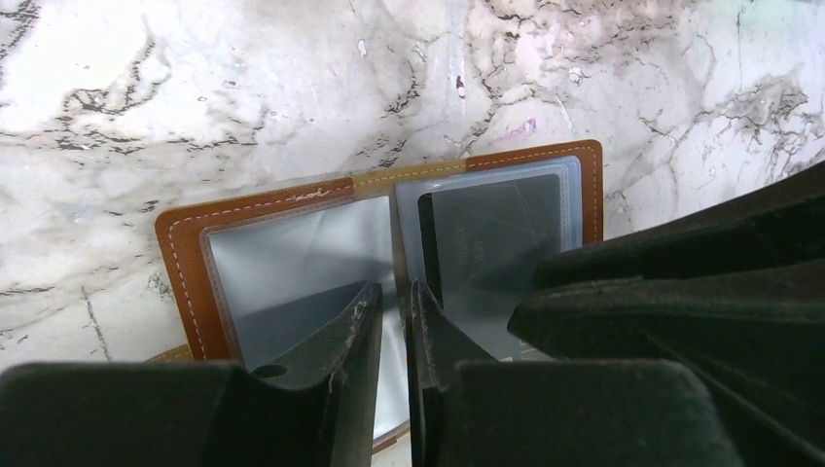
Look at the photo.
[INFO] gripper advance needed to reach the grey credit card near (477, 242): 0.7 inches
[INFO] gripper lateral delta to the grey credit card near (477, 242): Right 1.2 inches
